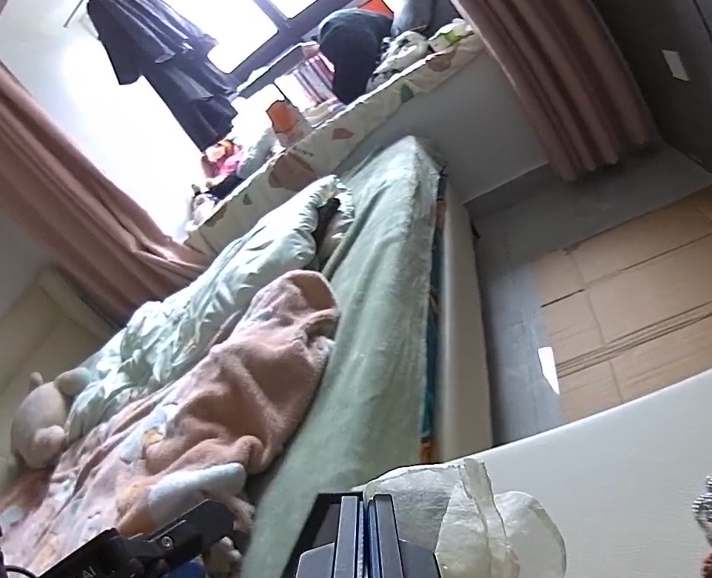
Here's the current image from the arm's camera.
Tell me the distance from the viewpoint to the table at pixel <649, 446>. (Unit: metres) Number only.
0.220

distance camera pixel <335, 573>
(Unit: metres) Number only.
0.081

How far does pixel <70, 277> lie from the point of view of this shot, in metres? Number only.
2.157

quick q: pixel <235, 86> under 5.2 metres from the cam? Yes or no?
Yes.

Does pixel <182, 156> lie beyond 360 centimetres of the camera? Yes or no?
No.

